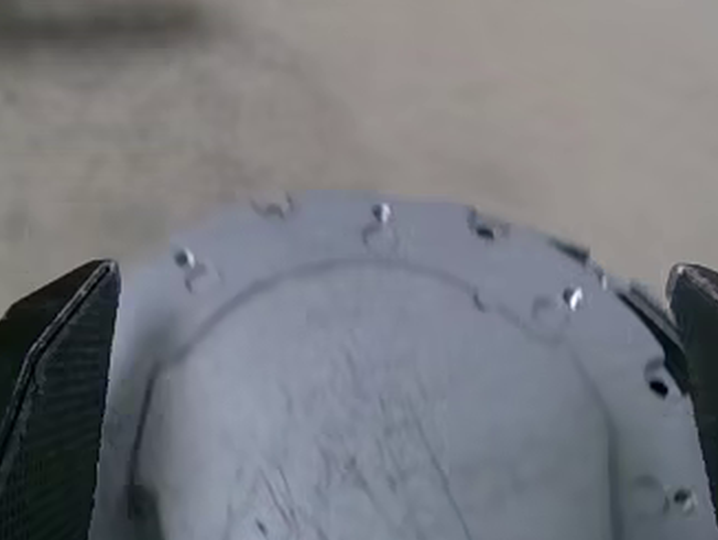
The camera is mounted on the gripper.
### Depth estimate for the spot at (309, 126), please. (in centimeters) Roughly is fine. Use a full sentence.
The spot at (309, 126) sits 19 centimeters from the camera.

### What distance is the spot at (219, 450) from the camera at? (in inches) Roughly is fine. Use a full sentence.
Seen from the camera, the spot at (219, 450) lies at a depth of 4 inches.

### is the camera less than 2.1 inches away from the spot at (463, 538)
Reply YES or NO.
NO

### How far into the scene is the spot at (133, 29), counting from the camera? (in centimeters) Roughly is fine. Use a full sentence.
The camera is separated from the spot at (133, 29) by 21 centimeters.

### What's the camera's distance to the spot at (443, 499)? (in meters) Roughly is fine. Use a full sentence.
Relative to the camera, the spot at (443, 499) sits at a depth of 0.09 meters.

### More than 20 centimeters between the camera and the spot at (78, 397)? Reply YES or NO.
NO

